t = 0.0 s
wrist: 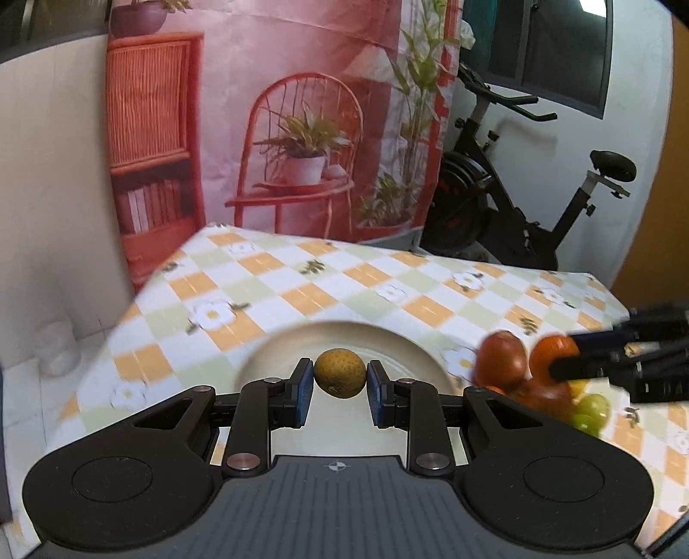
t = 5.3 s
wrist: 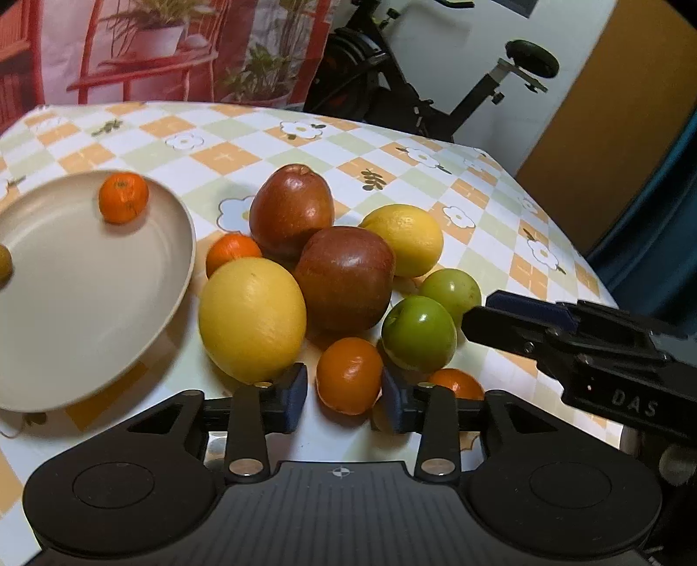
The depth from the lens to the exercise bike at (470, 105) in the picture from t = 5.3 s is 96.7 centimetres.
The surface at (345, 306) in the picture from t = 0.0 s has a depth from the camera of 40.7 centimetres.
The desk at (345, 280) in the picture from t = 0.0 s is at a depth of 46.2 centimetres.
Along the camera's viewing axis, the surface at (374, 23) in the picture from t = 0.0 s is 72.6 centimetres out.
